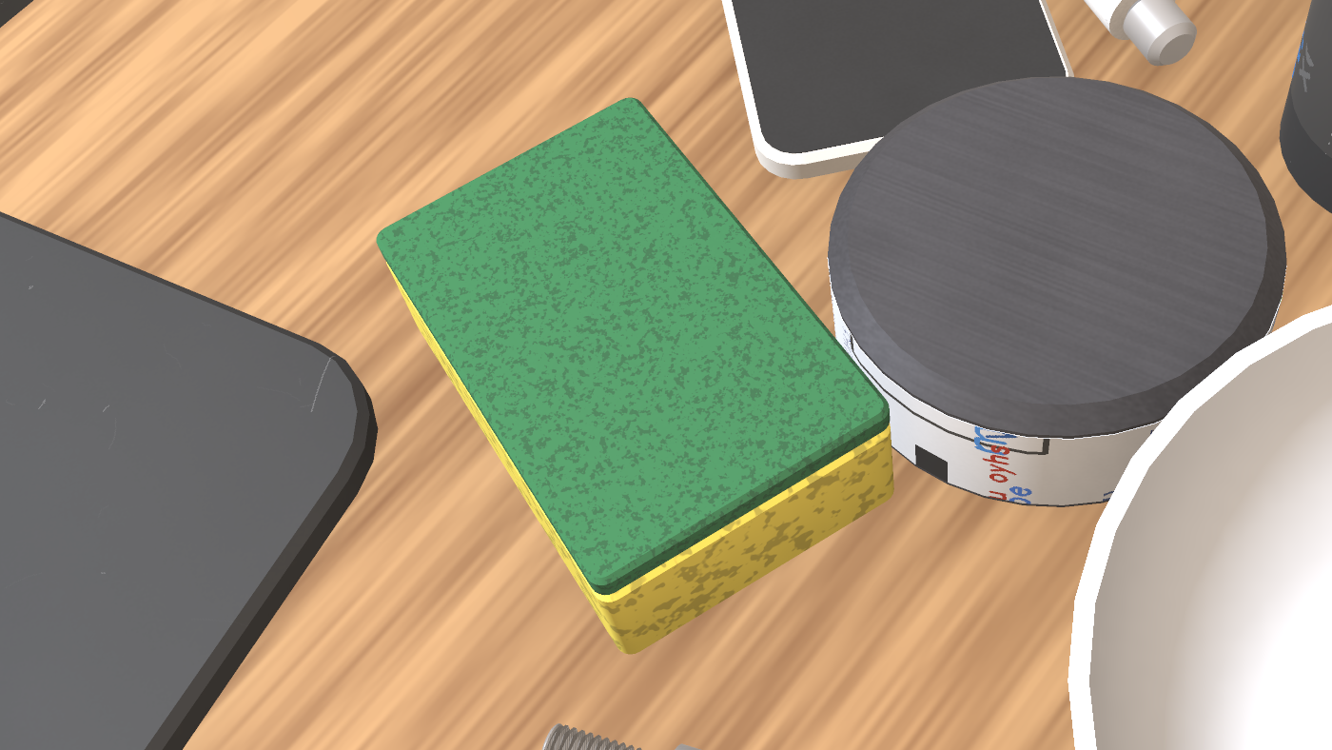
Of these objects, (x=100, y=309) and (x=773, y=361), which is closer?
(x=773, y=361)

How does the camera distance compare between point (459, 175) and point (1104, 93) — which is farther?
point (459, 175)

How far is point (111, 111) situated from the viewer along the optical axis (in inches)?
16.08

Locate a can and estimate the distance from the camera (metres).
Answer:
[1048,279], 0.298 metres

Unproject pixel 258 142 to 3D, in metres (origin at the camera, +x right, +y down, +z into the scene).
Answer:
(-0.100, -0.057, 0.395)

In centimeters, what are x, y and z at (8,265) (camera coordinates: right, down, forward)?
(-15.2, -2.5, 37.2)

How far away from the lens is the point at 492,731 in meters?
0.304

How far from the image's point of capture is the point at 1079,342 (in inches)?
11.40

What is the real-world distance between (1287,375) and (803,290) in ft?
0.361

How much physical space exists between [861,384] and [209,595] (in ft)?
0.440

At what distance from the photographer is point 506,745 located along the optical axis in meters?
0.302

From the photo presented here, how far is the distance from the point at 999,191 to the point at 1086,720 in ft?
0.377

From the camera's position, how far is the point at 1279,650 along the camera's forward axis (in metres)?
0.281

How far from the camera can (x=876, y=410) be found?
0.950 feet

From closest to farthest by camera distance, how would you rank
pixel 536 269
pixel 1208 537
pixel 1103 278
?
pixel 1208 537 < pixel 1103 278 < pixel 536 269

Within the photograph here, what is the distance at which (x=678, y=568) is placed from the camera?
0.290m

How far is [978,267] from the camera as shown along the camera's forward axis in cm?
30.1

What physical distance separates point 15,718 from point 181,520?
0.048 m
